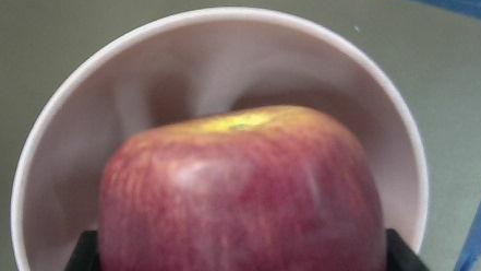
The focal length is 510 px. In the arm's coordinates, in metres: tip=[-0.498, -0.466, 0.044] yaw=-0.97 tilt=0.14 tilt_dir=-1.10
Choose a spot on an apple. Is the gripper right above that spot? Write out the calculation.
Apple: pixel (241, 235)
Spot straight below the gripper: (237, 253)
Gap right in the picture: about -0.006 m
Gap up in the picture: about 0.022 m
Picture right, in the arm's axes = (cos(yaw), sin(yaw)) = (cos(-0.97), sin(-0.97)) = (0.565, -0.825)
Picture up, in the arm's axes = (-sin(yaw), cos(yaw)) = (0.825, 0.565)
Move = gap right * picture right + gap up * picture up = -0.006 * (0.565, -0.825) + 0.022 * (0.825, 0.565) = (0.015, 0.017) m
Goal = tip + move = (-0.498, -0.466) + (0.015, 0.017) = (-0.483, -0.449) m
Distance to move = sqrt(0.015^2 + 0.017^2) = 0.023 m
Lined up (within 0.02 m)? 0.023 >= 0.02, so no
